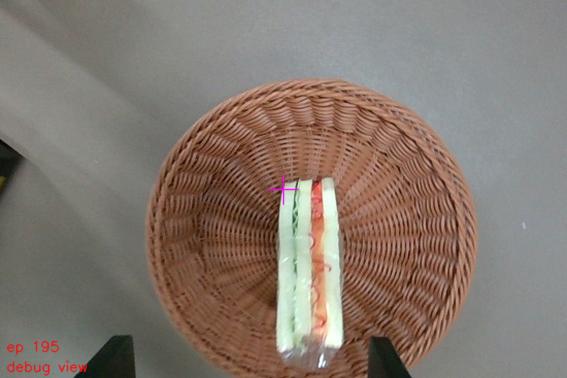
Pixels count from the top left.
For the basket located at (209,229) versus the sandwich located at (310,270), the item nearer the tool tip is the sandwich.
